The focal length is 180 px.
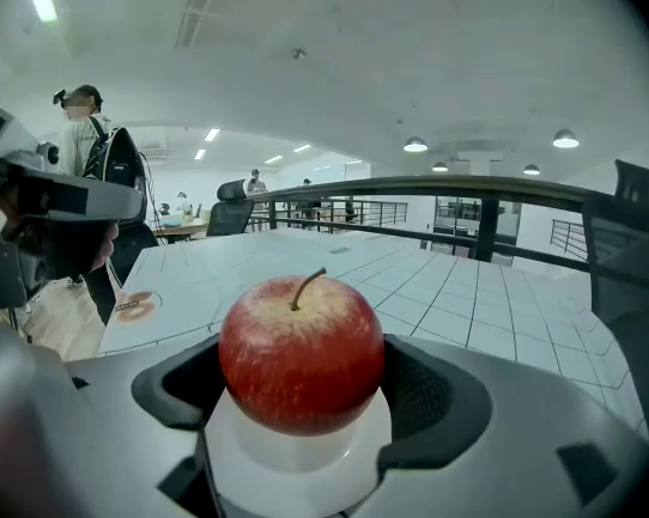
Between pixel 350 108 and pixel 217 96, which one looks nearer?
pixel 217 96

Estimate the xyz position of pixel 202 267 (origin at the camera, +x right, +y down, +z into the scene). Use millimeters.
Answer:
(-324, 27, 424)

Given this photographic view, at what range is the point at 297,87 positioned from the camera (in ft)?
8.299

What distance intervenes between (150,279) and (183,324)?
9.96 inches

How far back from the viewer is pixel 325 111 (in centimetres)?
313.8

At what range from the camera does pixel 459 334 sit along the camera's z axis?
0.208m

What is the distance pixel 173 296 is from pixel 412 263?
56.2 centimetres

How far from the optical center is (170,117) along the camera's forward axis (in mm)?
1585

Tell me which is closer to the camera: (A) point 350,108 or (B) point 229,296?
(B) point 229,296

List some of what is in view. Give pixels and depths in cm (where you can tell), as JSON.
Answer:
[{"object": "red apple", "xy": [299, 355], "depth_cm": 6.4}, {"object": "small white plate", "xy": [308, 475]}]

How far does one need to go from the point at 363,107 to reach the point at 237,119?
3.068 meters

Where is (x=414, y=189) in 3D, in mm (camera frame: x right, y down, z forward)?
(368, -273, 665)

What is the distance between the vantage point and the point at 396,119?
146.57 inches

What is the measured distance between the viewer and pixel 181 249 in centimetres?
58.5

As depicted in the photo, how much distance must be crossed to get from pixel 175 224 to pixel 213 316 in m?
1.792

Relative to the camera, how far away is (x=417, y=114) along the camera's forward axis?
338.3cm

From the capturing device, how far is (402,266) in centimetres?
45.6
